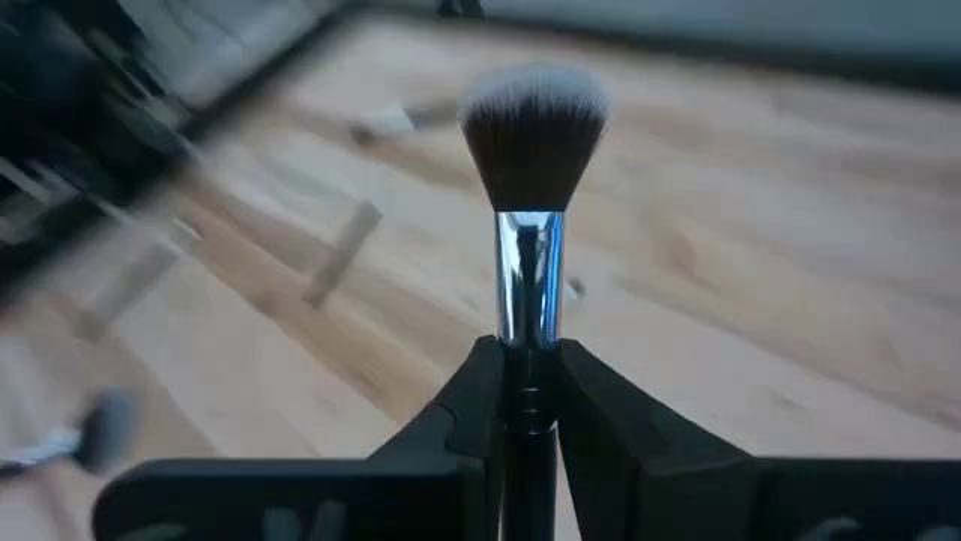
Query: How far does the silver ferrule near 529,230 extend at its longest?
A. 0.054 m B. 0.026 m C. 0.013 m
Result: B
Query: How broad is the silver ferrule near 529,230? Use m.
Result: 0.012 m
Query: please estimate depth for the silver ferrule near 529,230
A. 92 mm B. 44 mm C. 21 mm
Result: A
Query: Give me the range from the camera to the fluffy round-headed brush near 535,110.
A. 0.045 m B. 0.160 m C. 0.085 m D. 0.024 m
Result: C
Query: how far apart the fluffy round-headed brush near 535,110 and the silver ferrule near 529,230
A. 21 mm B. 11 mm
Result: A
